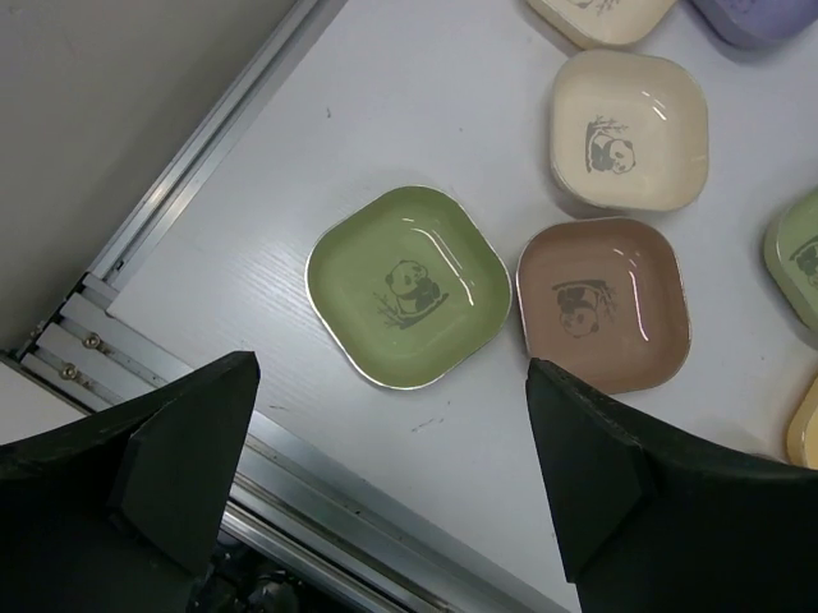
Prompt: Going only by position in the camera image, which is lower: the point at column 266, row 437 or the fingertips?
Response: the point at column 266, row 437

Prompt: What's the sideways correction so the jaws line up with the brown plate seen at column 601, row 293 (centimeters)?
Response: 17.3 centimeters right

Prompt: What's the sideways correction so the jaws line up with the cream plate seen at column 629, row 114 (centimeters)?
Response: 20.9 centimeters right

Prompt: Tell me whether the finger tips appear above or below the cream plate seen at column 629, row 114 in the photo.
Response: below

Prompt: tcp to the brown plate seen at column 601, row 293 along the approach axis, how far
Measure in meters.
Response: about 0.212 meters

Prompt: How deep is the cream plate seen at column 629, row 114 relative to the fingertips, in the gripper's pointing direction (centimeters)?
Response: about 35.9 centimeters

